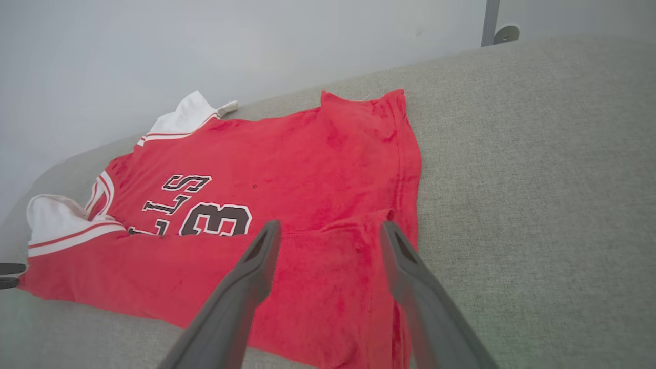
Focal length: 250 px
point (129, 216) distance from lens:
11.7 in
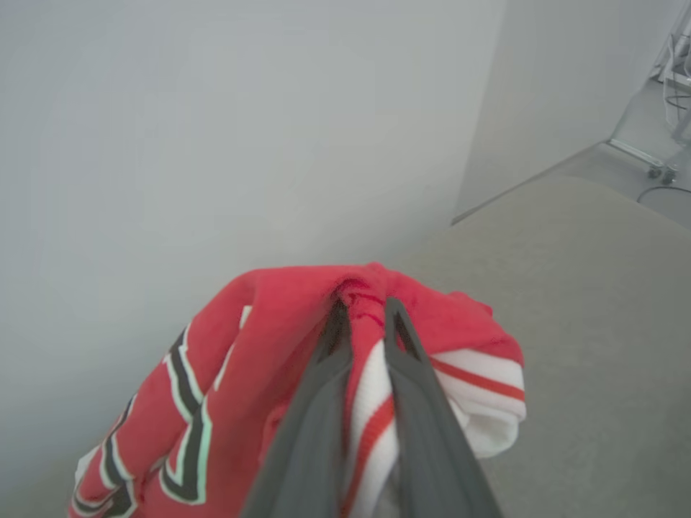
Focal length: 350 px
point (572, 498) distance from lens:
10.2 in
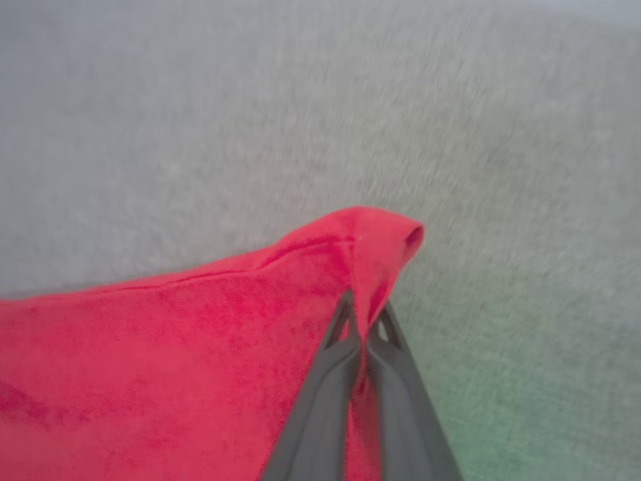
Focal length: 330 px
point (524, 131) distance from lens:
6.0 in
